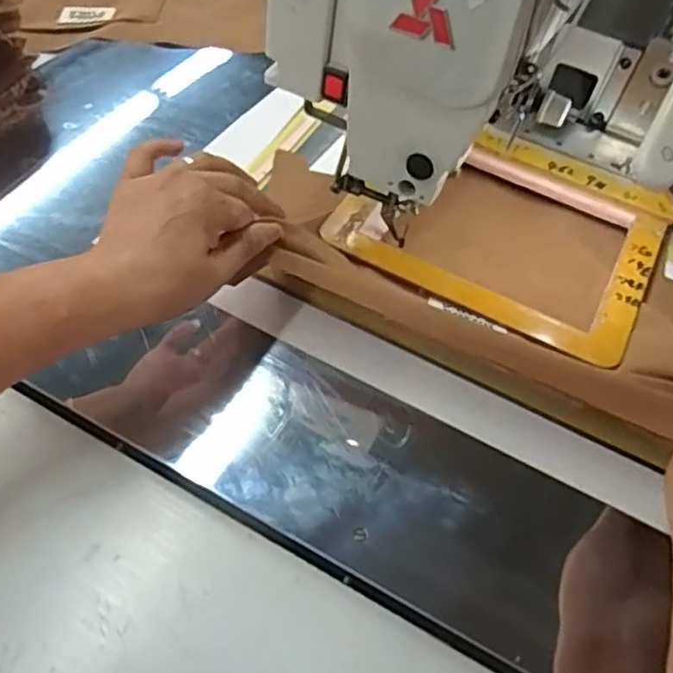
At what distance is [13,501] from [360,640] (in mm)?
224

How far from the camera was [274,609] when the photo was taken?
37.1cm

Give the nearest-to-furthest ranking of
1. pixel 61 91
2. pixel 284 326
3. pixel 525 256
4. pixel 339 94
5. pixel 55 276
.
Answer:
pixel 55 276, pixel 339 94, pixel 284 326, pixel 525 256, pixel 61 91

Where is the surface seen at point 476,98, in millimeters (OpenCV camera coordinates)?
(79, -135, 386)

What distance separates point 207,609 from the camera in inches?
14.51

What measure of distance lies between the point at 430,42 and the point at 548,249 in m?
0.239

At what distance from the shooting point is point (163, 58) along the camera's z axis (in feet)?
2.313

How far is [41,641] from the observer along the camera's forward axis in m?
0.348

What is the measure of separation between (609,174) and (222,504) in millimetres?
426

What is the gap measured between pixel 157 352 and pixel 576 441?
329 mm

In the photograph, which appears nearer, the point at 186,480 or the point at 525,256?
the point at 186,480

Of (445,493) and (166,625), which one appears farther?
(445,493)

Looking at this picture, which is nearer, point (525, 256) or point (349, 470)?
point (349, 470)

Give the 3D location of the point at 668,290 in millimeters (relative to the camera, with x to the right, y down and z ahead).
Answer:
(263, -36, 538)

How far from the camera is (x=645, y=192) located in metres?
0.564

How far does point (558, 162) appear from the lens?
23.05 inches

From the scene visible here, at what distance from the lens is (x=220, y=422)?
0.427m

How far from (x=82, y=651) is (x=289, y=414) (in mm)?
181

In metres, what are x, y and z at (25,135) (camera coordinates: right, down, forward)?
(-0.315, -0.203, 0.671)

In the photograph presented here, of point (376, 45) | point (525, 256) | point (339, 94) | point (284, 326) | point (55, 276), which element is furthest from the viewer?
point (525, 256)

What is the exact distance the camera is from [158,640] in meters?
0.355

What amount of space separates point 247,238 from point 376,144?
0.109m

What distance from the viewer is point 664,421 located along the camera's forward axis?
411mm
